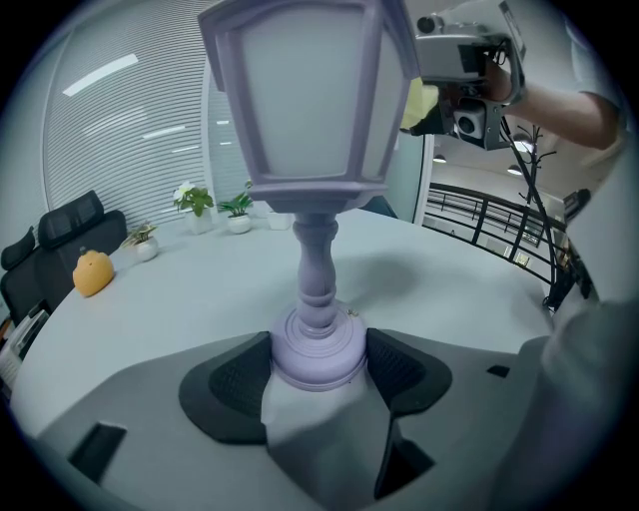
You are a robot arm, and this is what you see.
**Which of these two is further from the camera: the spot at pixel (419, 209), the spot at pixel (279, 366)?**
spot at pixel (419, 209)

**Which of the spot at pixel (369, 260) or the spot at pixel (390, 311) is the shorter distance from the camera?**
spot at pixel (390, 311)

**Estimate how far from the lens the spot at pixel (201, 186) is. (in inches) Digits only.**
23.3

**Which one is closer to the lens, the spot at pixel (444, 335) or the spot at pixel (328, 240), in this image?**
spot at pixel (328, 240)

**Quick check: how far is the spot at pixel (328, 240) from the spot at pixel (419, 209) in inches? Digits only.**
81.3

